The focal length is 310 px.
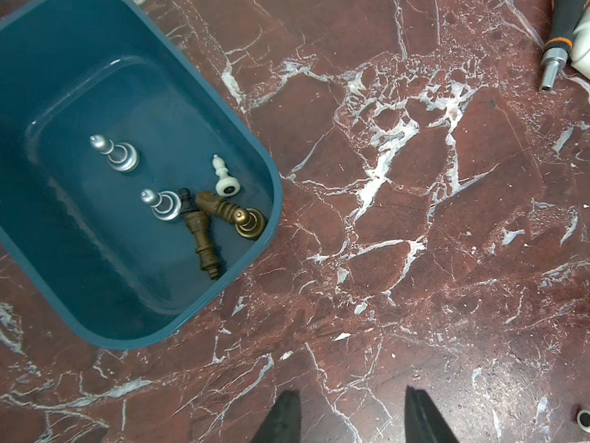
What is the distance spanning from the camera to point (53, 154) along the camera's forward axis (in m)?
0.320

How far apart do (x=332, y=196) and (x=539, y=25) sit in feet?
0.946

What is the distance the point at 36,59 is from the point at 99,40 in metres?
0.047

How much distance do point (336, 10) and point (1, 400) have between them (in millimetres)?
436

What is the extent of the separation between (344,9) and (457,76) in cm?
13.5

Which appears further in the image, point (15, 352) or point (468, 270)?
point (15, 352)

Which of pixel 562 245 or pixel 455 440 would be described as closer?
pixel 455 440

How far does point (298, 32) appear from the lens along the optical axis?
12.72 inches

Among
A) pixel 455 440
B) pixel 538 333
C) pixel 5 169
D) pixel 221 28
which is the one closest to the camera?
pixel 455 440

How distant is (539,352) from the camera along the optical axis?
0.798 ft

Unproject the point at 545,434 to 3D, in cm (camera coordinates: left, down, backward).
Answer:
(-21.7, 17.4, -23.1)

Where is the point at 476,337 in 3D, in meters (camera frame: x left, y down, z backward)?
(-0.163, 0.098, -0.252)

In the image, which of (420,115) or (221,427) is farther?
(420,115)

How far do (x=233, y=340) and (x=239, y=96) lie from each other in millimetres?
212

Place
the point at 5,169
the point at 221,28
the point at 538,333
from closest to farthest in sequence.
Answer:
the point at 538,333 < the point at 5,169 < the point at 221,28

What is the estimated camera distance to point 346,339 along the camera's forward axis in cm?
26.6

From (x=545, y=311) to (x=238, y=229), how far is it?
0.943ft

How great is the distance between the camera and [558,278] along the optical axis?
251 mm

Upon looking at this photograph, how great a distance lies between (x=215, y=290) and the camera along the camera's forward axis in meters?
0.220

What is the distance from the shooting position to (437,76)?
11.76 inches

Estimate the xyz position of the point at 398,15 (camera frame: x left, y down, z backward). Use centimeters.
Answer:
(-11.1, -20.3, -31.5)

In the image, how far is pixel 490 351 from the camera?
249 millimetres

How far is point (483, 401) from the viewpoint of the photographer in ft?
0.797
